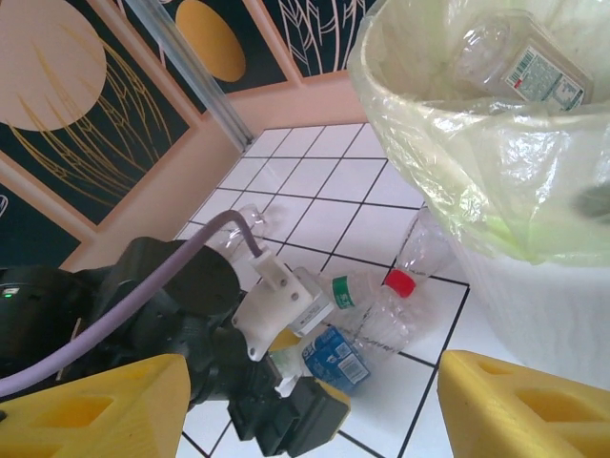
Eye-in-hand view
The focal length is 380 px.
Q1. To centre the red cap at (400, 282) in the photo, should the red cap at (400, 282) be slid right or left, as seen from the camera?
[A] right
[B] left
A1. B

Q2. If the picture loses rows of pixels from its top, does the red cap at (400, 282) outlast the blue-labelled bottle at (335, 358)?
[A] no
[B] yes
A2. A

